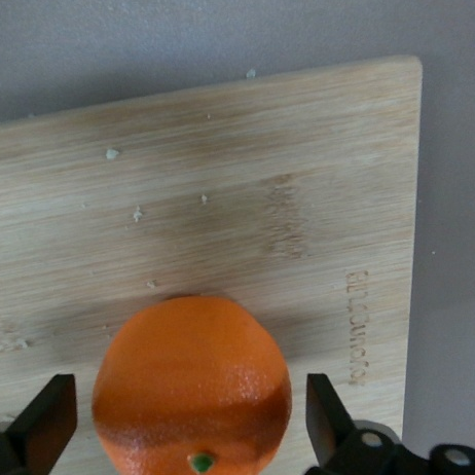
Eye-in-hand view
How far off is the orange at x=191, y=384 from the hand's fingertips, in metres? The gap between the jaw tips and the orange at x=191, y=384 is about 0.040 m.
